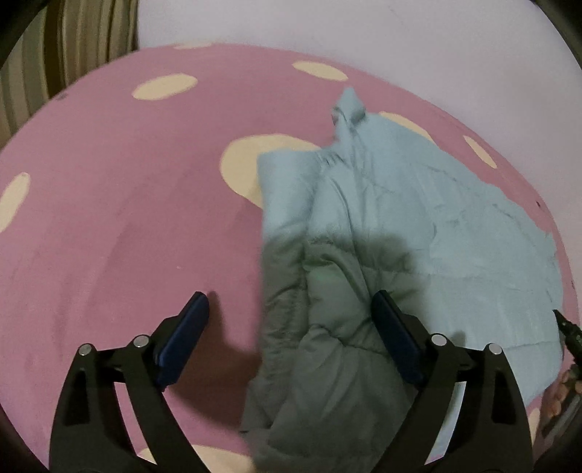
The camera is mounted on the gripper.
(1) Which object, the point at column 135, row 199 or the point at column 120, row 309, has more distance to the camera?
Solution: the point at column 135, row 199
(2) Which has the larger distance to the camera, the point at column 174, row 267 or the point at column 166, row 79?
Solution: the point at column 166, row 79
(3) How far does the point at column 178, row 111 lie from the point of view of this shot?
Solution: 0.211 metres
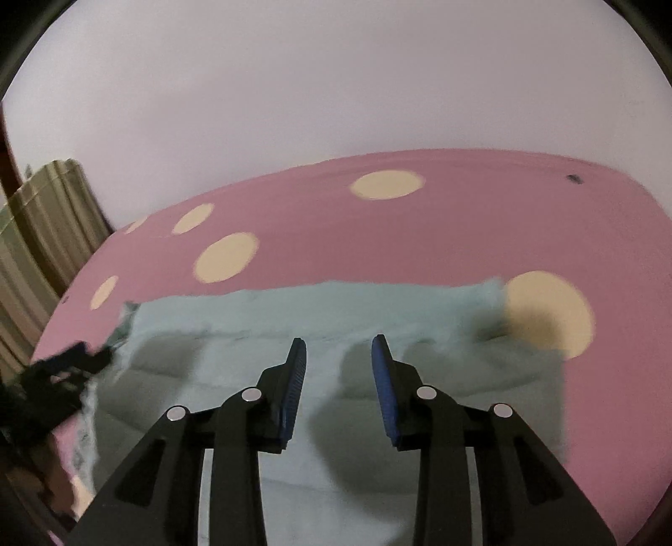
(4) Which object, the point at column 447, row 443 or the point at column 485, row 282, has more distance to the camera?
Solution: the point at column 485, row 282
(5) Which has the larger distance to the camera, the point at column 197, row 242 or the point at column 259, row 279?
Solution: the point at column 197, row 242
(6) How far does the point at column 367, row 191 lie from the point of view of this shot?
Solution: 0.367 metres
